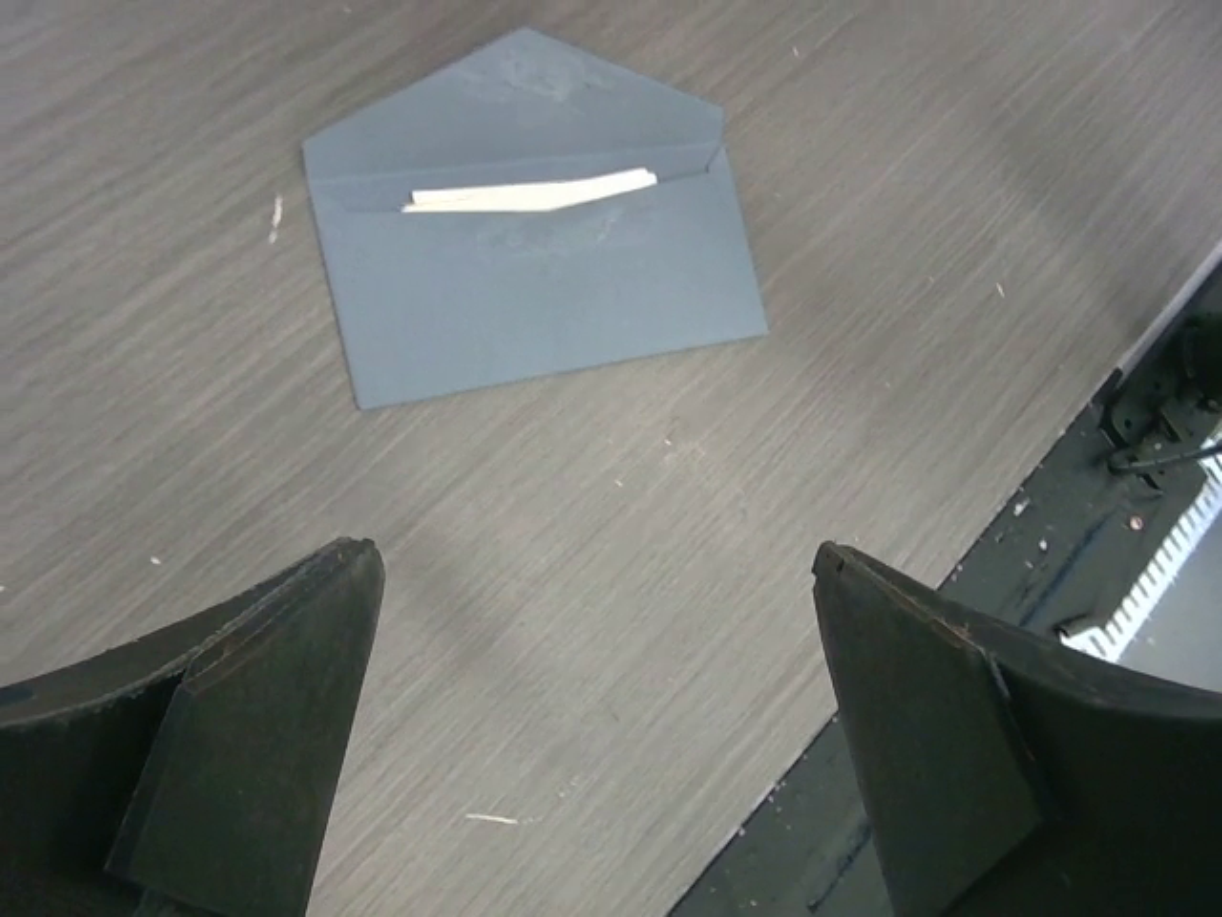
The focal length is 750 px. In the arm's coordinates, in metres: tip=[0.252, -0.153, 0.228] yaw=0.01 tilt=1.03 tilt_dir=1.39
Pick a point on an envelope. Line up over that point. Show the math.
Envelope: at (464, 300)
Spot straight below the gripper: (466, 554)
Gap right in the image ≈ -0.003 m
Gap up in the image ≈ 0.122 m
Image right, in the arm's axes = (cos(yaw), sin(yaw)) = (cos(0.01), sin(0.01)) = (1.000, 0.010)
Image up, in the arm's axes = (-sin(yaw), cos(yaw)) = (-0.010, 1.000)
Move = gap right × image right + gap up × image up = -0.003 × (1.000, 0.010) + 0.122 × (-0.010, 1.000) = (-0.004, 0.122) m
New position = tip + move = (0.252, -0.153) + (-0.004, 0.122) = (0.248, -0.031) m
Length of the move = √((-0.004)² + 0.122²) = 0.122 m
Lined up before moving (within 0.02 m)? 0.122 ≥ 0.02, so no
